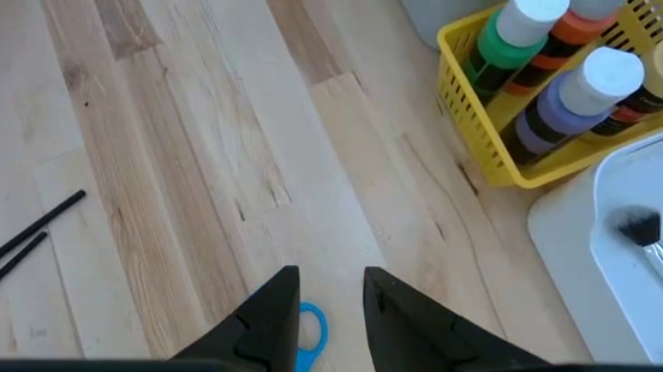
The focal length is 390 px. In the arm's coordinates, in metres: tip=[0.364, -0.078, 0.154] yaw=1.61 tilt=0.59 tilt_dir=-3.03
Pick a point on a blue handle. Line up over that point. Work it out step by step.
Blue handle: at (308, 328)
Where the gripper would land: (322, 296)
Gap right in the image ~ -0.010 m
Gap up in the image ~ -0.022 m
Image right, in the arm's axes = (cos(yaw), sin(yaw)) = (cos(1.61), sin(1.61)) = (-0.039, 0.999)
Image up, in the arm's axes = (-sin(yaw), cos(yaw)) = (-0.999, -0.039)
Move = gap right * image right + gap up * image up = -0.010 * (-0.039, 0.999) + (-0.022) * (-0.999, -0.039) = (0.022, -0.009) m
Goal = tip + move = (0.364, -0.078) + (0.022, -0.009) = (0.386, -0.087) m
Length of the move = sqrt(0.022**2 + (-0.009)**2) = 0.024 m
Lined up already (within 0.02 m)? 0.024 >= 0.02, so no
